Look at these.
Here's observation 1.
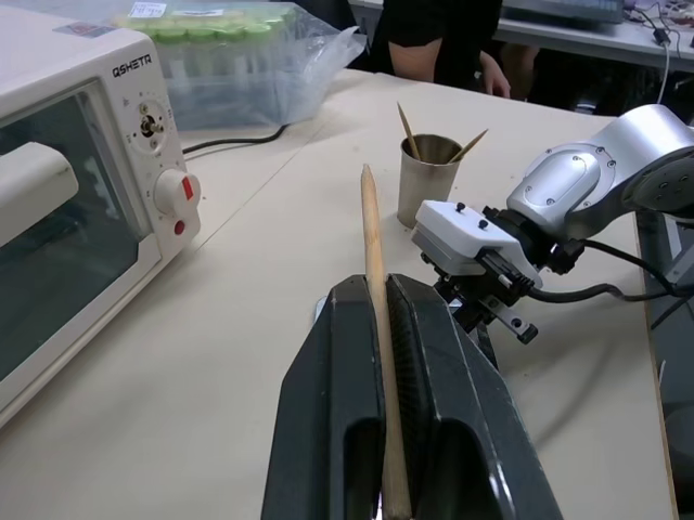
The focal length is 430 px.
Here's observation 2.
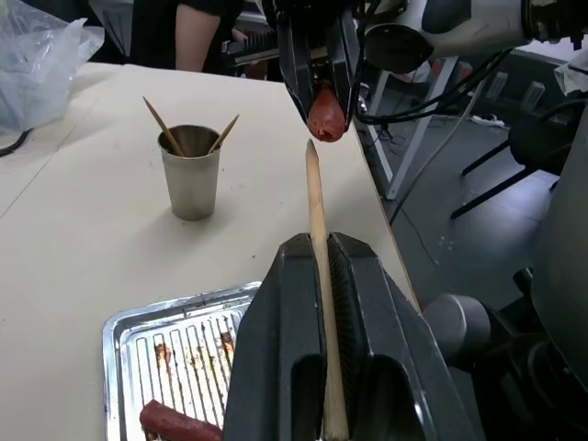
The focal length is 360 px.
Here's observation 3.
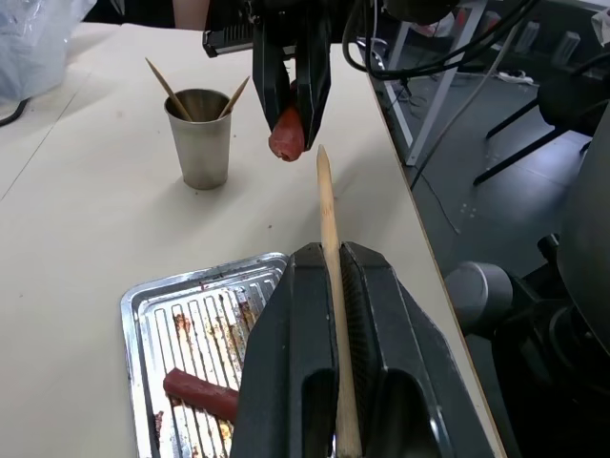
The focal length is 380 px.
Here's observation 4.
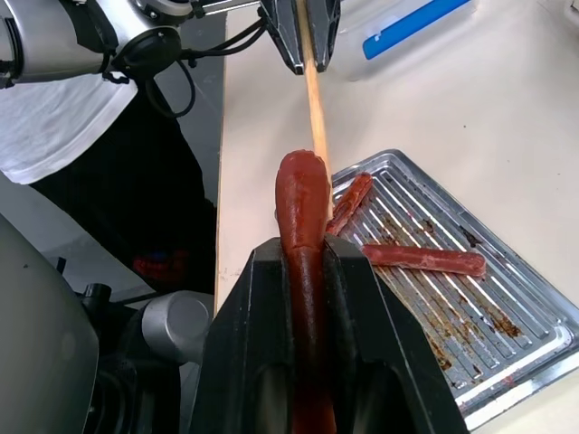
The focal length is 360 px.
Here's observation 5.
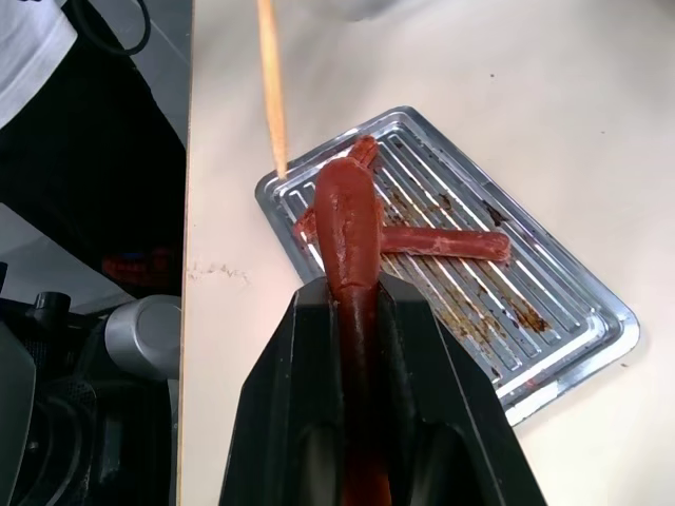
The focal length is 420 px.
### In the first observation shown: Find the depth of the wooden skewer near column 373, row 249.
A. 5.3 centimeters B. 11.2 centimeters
B

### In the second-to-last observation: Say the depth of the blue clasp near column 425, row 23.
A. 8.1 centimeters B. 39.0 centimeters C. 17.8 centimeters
B

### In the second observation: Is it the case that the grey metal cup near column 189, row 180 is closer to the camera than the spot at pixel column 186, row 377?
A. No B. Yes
A

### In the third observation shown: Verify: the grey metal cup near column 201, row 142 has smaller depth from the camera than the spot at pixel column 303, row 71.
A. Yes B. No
B

